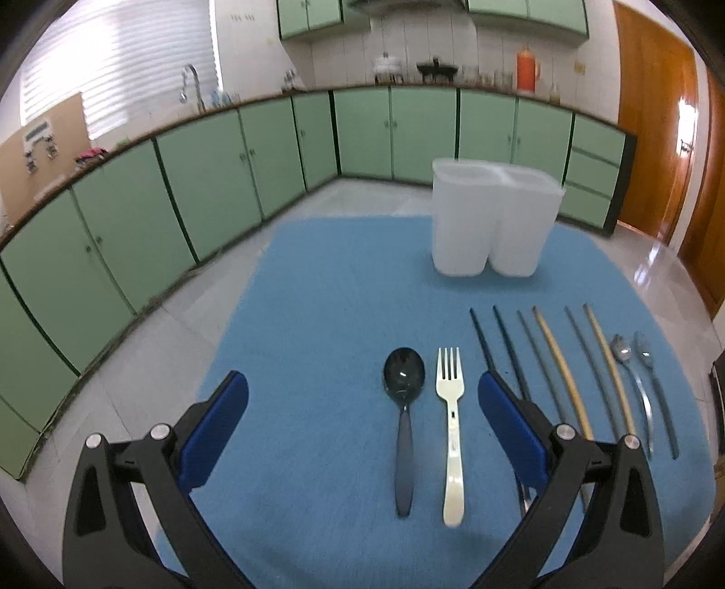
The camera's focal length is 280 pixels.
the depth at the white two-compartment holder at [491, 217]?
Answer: That's 24.9 centimetres.
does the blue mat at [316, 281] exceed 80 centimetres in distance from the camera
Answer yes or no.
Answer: no
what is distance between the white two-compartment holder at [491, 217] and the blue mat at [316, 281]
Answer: Around 20.4 centimetres, point to point.
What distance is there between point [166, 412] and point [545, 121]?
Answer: It comes to 226.0 centimetres.
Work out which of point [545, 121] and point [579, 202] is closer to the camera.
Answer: That's point [545, 121].
